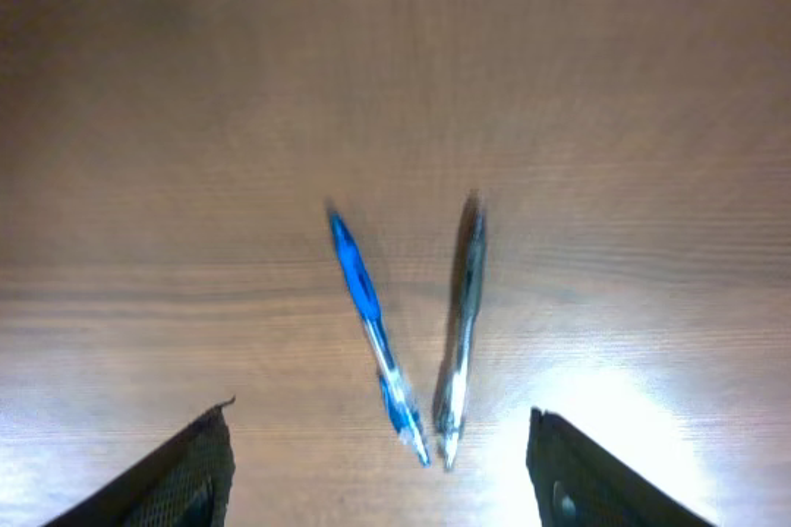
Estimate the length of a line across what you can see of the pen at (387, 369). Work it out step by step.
True size ≈ 14.4 cm
Edges: (336, 212), (417, 457)
Size in pixels = √((417 - 336)² + (457 - 212)²) = 258 px
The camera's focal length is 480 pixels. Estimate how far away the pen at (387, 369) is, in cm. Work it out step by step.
Depth = focal length · true size / size in pixels = 480 · 14.4 / 258 = 26.8 cm
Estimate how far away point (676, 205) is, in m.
0.244
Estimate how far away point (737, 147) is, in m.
0.239
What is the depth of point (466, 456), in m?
0.266
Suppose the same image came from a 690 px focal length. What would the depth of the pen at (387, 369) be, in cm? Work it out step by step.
Depth = focal length · true size / size in pixels = 690 · 14.4 / 258 = 38.5 cm
